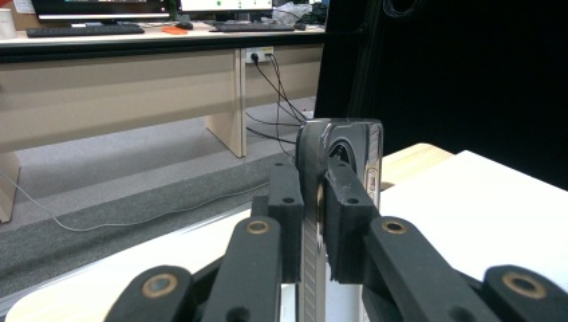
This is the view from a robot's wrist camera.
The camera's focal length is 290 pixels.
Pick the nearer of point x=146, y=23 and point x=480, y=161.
point x=480, y=161

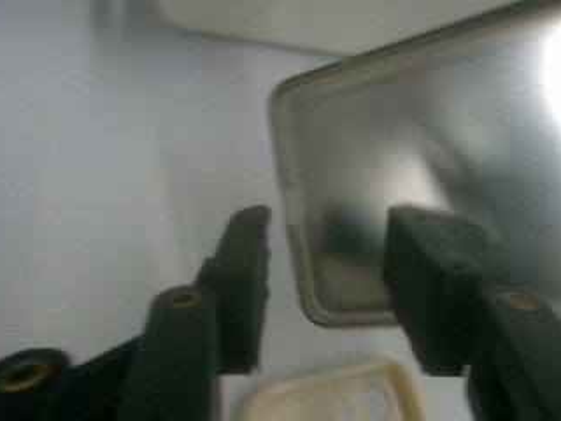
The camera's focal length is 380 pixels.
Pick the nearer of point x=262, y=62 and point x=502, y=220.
point x=502, y=220

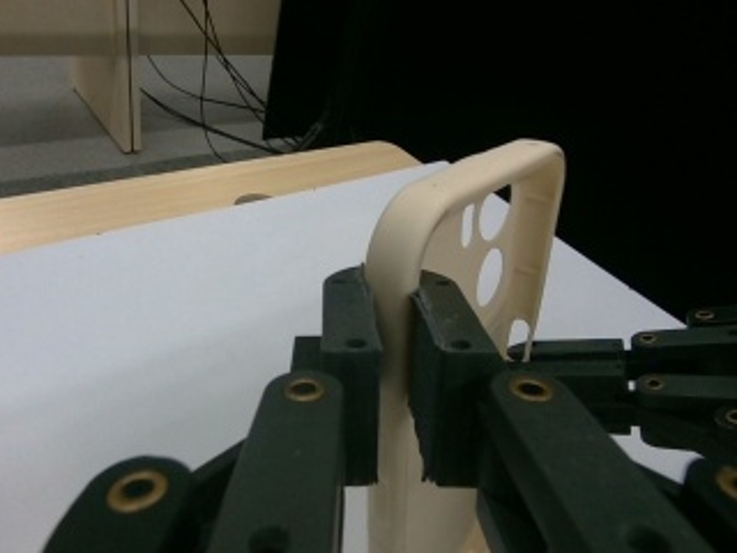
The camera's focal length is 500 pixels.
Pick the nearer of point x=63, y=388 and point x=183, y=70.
point x=63, y=388

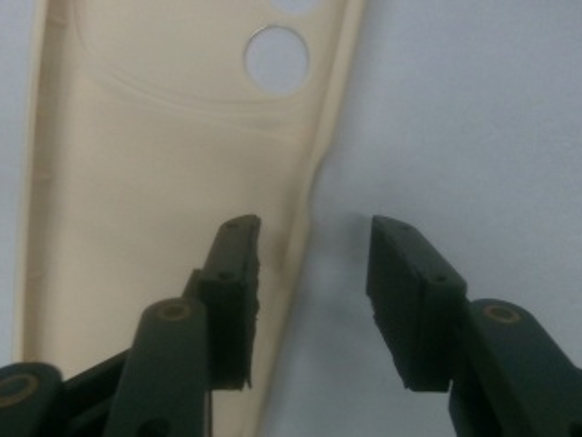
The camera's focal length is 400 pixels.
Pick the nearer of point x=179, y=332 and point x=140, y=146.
point x=179, y=332

